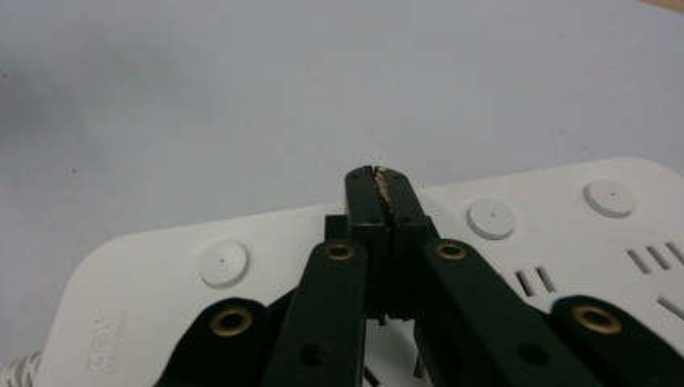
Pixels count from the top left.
measured depth of point (68, 244) ... 149 mm.
depth at point (286, 37) ... 267 mm.
nearer to lens (point (57, 181) / point (381, 28)) ... Point (57, 181).
point (42, 210) camera distance ... 161 mm.
